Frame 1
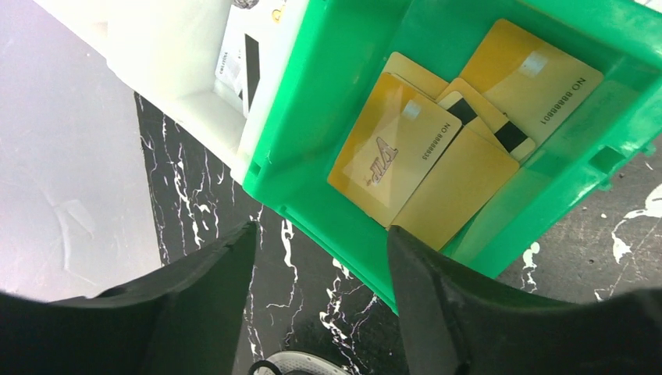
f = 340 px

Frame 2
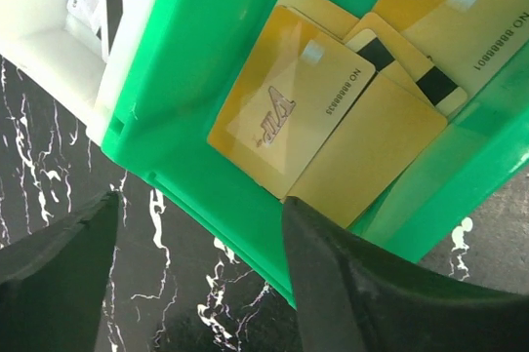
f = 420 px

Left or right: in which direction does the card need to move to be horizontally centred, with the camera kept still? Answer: Left
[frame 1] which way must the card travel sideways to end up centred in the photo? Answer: Left
